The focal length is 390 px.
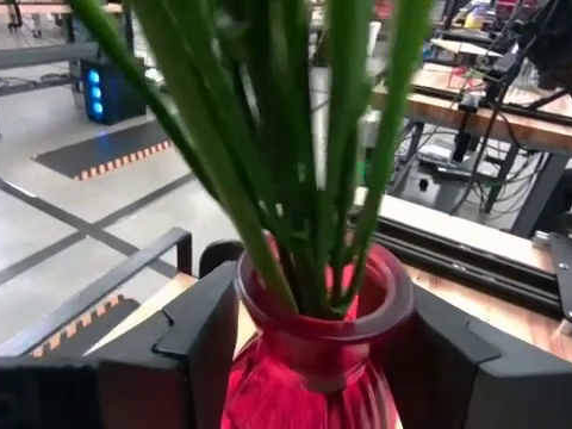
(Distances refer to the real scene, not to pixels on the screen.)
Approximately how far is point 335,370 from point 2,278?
2036 millimetres

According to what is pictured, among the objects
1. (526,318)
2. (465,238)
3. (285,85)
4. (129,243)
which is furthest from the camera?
(129,243)

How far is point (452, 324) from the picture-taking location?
72mm

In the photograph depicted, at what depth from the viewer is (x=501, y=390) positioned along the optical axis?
54 millimetres

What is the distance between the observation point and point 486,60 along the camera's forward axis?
1.523 meters

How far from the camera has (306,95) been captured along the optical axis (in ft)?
0.206

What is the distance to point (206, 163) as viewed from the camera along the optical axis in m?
0.065

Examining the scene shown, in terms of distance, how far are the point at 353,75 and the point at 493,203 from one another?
2.779 meters

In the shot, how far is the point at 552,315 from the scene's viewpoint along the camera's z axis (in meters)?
0.468

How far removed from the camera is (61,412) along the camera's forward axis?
0.117ft

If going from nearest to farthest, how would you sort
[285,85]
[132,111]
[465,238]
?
[285,85], [465,238], [132,111]

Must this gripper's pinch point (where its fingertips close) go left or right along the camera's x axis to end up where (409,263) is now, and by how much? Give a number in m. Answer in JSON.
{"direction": "right", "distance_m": 0.161}

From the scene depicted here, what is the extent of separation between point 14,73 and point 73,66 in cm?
47.5

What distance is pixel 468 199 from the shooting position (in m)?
2.585

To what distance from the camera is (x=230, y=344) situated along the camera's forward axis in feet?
0.303

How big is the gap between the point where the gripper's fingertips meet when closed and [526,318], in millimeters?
462

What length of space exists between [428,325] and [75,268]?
198.5 centimetres

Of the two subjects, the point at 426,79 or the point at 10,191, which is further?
the point at 10,191

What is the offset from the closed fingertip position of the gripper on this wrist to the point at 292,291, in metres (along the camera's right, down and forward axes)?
(-0.005, -0.003, -0.027)

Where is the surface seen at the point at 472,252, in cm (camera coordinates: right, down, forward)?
(26.0, 5.3, 54.6)

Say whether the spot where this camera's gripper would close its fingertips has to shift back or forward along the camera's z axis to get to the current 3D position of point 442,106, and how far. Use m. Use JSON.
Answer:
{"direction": "forward", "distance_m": 1.286}

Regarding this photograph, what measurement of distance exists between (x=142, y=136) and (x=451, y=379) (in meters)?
3.392

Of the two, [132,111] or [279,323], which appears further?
[132,111]

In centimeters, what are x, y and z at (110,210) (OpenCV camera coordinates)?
(-102.7, -2.4, 221.2)

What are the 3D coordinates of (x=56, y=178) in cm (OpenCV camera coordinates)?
(-149.2, -23.6, 244.4)
